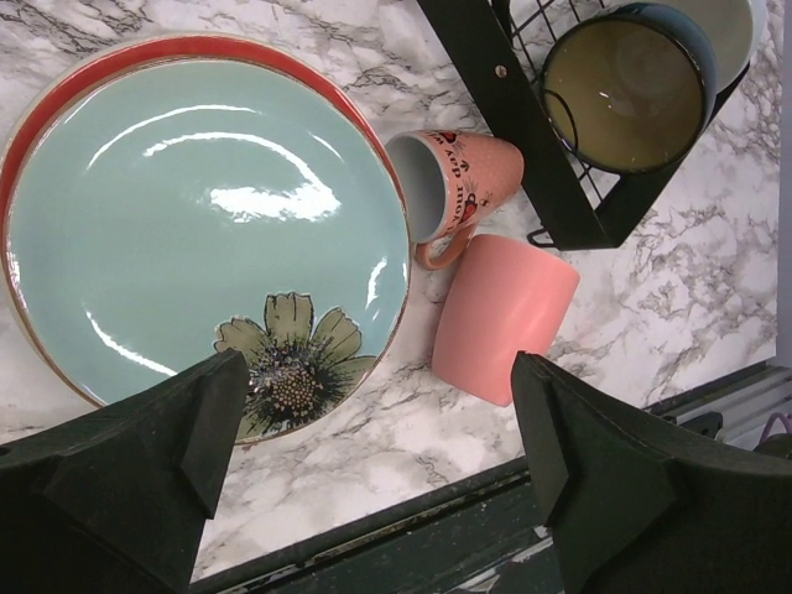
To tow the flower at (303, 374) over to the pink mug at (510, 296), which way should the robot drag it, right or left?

Right.

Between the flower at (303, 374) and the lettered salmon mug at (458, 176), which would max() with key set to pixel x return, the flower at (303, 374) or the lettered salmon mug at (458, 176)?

The lettered salmon mug.

